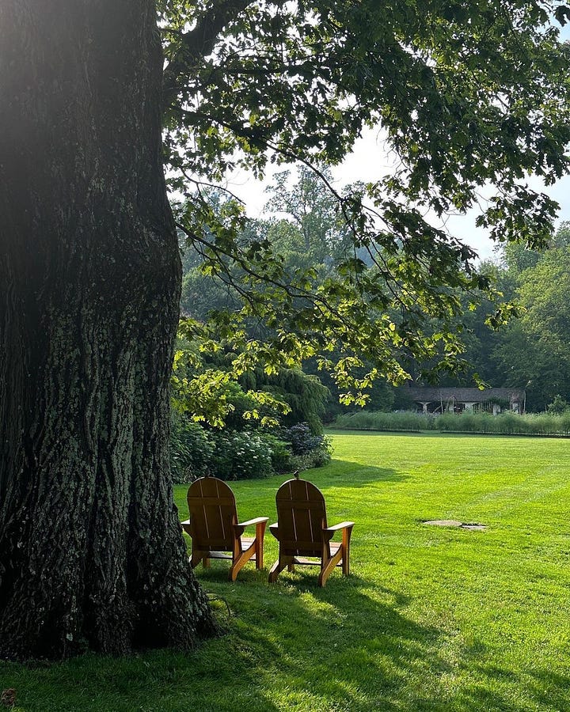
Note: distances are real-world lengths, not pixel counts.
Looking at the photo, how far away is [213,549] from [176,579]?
2531mm

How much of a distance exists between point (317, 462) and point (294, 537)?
47.0 feet

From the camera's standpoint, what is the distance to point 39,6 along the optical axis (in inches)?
194

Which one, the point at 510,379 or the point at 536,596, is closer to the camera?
the point at 536,596

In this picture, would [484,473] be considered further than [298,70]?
Yes

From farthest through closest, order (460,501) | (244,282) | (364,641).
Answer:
(460,501) → (244,282) → (364,641)

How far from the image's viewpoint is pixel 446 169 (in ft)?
23.5

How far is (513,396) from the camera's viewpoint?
67.2 metres

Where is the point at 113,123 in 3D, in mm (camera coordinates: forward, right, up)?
(5230, -1222, 1662)

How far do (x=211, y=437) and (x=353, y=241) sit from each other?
11828 millimetres

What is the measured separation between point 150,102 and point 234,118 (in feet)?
11.4

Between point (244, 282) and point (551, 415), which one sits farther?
point (551, 415)

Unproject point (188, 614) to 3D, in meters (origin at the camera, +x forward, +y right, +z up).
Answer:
(5.26, -0.70, -1.85)

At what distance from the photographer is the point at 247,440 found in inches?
784

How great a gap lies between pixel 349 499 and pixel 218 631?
357 inches

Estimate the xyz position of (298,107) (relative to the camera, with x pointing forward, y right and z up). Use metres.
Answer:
(8.58, 0.16, 2.91)

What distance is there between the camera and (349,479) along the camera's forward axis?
18203 mm

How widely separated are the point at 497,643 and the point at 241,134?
6.01 m

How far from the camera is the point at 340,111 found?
8688 millimetres

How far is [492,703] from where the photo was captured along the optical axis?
4629 millimetres

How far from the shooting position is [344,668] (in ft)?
16.5

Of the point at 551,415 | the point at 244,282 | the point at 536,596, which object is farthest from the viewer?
the point at 551,415

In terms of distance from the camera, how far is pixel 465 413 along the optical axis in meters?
51.0
